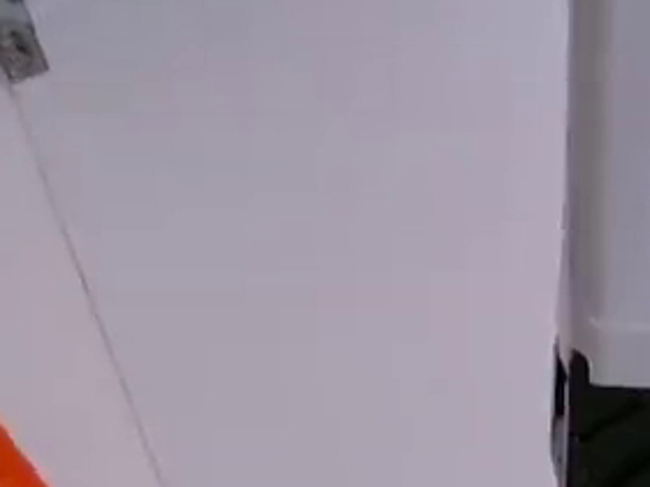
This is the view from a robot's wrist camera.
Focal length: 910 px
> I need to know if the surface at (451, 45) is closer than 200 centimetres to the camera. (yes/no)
Yes.
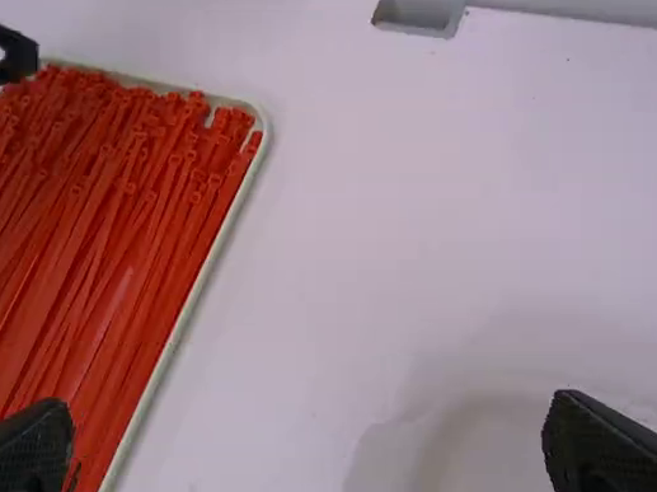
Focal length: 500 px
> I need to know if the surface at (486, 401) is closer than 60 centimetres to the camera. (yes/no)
Yes.
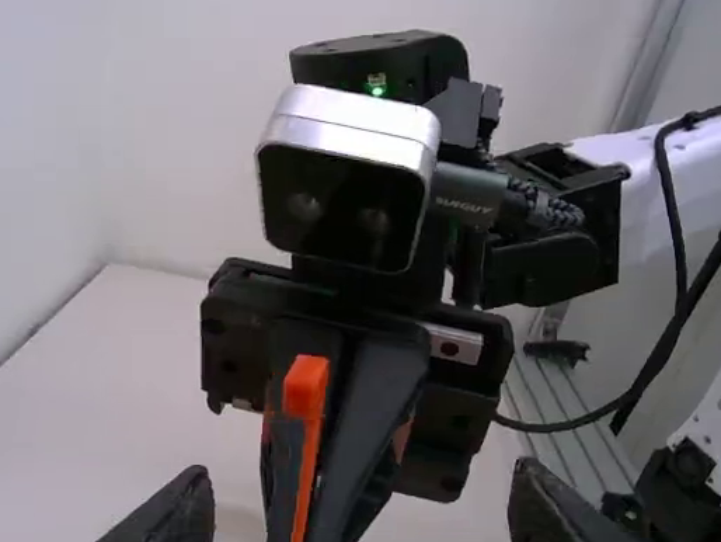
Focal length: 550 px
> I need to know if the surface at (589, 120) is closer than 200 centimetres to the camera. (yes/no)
Yes.
